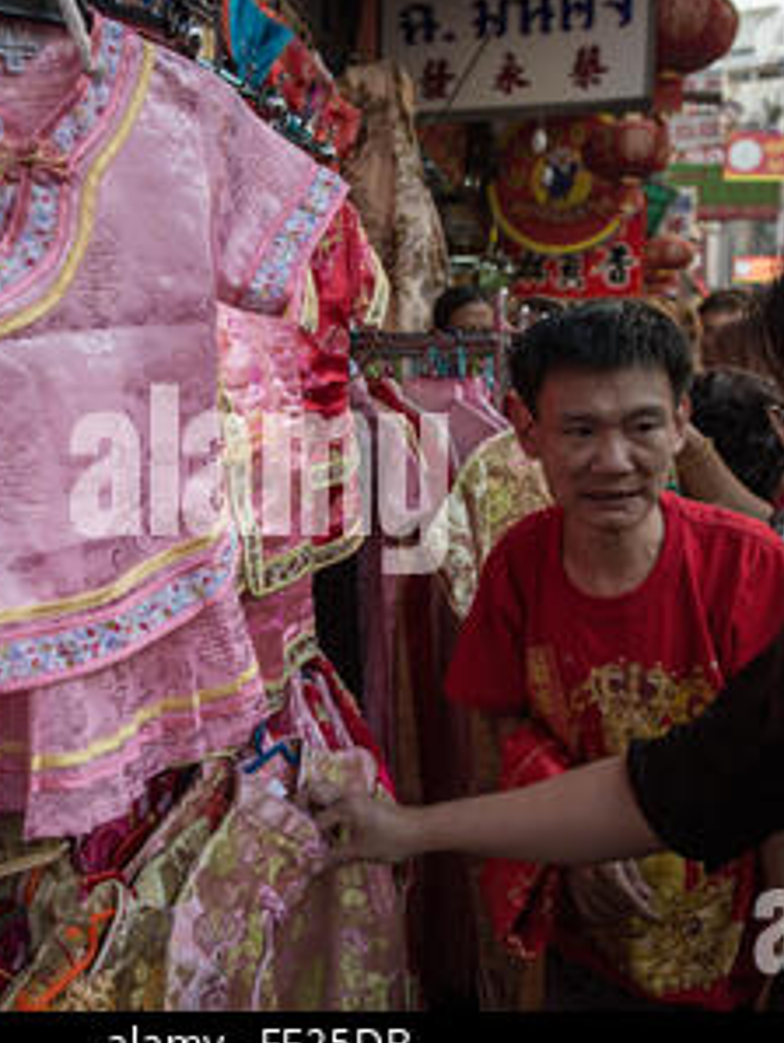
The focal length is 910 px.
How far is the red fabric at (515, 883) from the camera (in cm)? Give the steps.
Opposite edges: (534, 724), (513, 954)
True size ≈ 32.9 cm
Size in the image = sqrt((534 - 513)^2 + (954 - 724)^2) = 231 px
Distance = focal length * true size / size in the image = 910 * 32.9 / 231 = 129.6 cm
